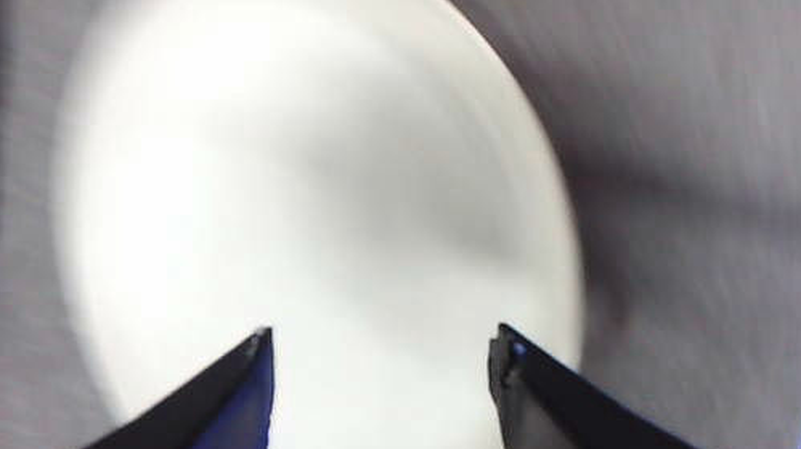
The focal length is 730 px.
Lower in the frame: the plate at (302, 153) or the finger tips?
the finger tips

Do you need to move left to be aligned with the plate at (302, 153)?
yes

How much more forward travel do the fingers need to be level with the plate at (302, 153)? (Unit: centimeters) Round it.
about 13 cm

